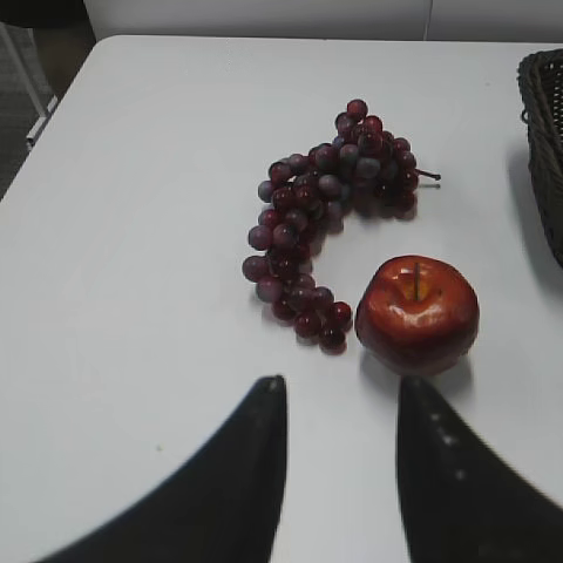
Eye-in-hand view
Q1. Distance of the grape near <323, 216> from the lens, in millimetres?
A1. approx. 464 millimetres

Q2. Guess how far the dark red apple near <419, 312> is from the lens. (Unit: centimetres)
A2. approx. 32.4 centimetres

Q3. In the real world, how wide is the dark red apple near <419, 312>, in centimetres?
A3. approx. 6.8 centimetres

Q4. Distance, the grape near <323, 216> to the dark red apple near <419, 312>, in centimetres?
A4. approx. 16.4 centimetres

